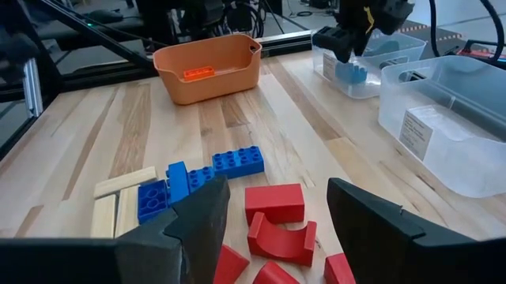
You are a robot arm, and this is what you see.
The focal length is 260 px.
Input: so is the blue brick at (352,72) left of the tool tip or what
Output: no
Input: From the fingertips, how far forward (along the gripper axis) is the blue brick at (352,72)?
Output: 0.370 metres
